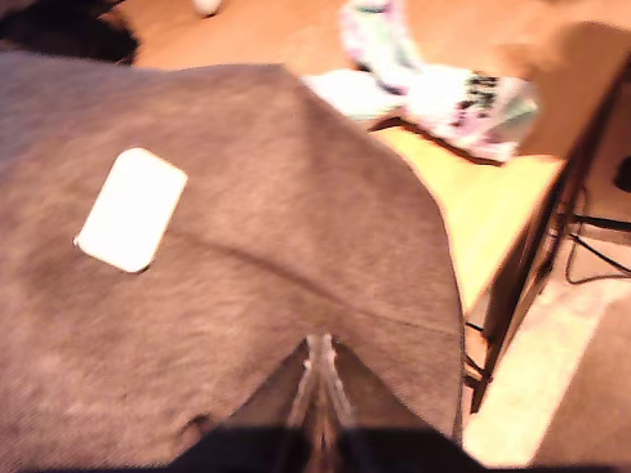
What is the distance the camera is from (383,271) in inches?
11.00

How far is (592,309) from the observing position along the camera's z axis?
1.23 m

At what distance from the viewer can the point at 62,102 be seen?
0.25 metres

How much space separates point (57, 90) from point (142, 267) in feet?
0.34

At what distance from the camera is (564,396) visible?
113.0 cm

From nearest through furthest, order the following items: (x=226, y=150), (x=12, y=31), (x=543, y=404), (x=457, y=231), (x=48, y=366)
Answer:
(x=48, y=366) → (x=226, y=150) → (x=457, y=231) → (x=12, y=31) → (x=543, y=404)

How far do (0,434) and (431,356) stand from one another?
6.72 inches

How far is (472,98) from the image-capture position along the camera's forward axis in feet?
1.48

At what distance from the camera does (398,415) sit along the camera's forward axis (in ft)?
0.31

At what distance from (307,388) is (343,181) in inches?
7.26

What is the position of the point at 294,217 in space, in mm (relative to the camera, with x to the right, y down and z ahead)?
(-9, -9, 262)

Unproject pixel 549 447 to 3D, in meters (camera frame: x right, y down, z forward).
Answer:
(0.422, 0.383, 1.080)

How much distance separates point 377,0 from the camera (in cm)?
56.9

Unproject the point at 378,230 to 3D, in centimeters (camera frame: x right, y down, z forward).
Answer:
(3.1, -0.3, 28.7)

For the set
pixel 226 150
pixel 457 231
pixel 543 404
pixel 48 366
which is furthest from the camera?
pixel 543 404

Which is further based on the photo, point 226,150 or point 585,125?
point 585,125

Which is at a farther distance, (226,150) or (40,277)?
(226,150)

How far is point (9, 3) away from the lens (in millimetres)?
657

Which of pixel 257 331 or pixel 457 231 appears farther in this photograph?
pixel 457 231

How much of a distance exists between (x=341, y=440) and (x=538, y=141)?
1.403 ft

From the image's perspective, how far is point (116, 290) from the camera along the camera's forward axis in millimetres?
210

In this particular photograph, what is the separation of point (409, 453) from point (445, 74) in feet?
1.41

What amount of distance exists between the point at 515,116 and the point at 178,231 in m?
0.30
